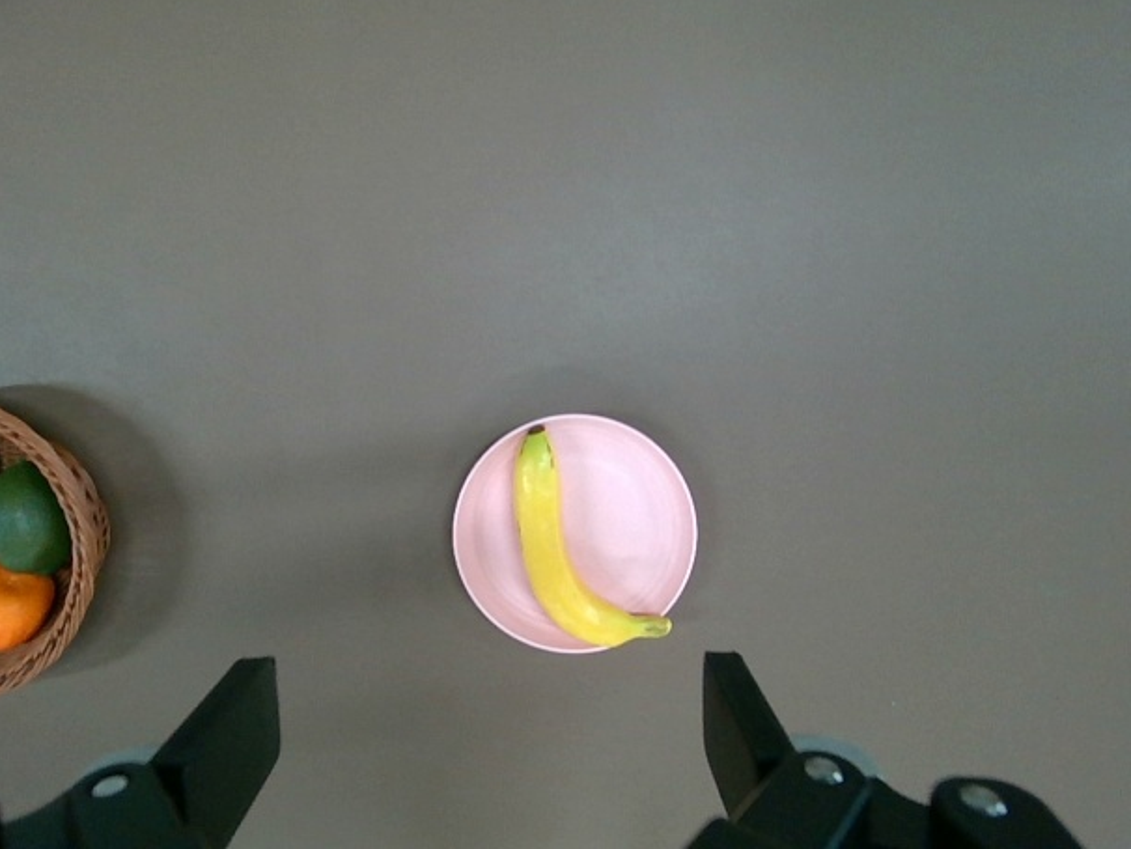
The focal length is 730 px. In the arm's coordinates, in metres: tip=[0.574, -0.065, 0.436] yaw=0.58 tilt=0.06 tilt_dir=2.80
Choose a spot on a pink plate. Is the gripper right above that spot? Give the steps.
Pink plate: pixel (628, 499)
Spot straight below the gripper: (537, 441)
Error right in the image ≈ 0.073 m
Error up in the image ≈ -0.050 m
Image right, in the arm's axes = (cos(yaw), sin(yaw)) = (cos(0.58), sin(0.58)) = (0.836, 0.548)
Image up, in the arm's axes = (-sin(yaw), cos(yaw)) = (-0.548, 0.836)
Move = error right × image right + error up × image up = 0.073 × (0.836, 0.548) + (-0.050) × (-0.548, 0.836) = (0.088, -0.002) m
Goal = tip + move = (0.574, -0.065) + (0.088, -0.002) = (0.662, -0.067) m
Length of the move = √(0.088² + (-0.002)²) = 0.088 m
Lined up (within 0.02 m)? 0.088 ≥ 0.02, so no
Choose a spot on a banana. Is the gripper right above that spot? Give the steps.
Banana: pixel (568, 601)
Spot straight below the gripper: (537, 441)
Error right in the image ≈ 0.022 m
Error up in the image ≈ -0.129 m
Image right, in the arm's axes = (cos(yaw), sin(yaw)) = (cos(0.58), sin(0.58)) = (0.836, 0.548)
Image up, in the arm's axes = (-sin(yaw), cos(yaw)) = (-0.548, 0.836)
Move = error right × image right + error up × image up = 0.022 × (0.836, 0.548) + (-0.129) × (-0.548, 0.836) = (0.089, -0.096) m
Goal = tip + move = (0.574, -0.065) + (0.089, -0.096) = (0.663, -0.161) m
Length of the move = √(0.089² + (-0.096)²) = 0.131 m
Lined up (within 0.02 m)? 0.131 ≥ 0.02, so no
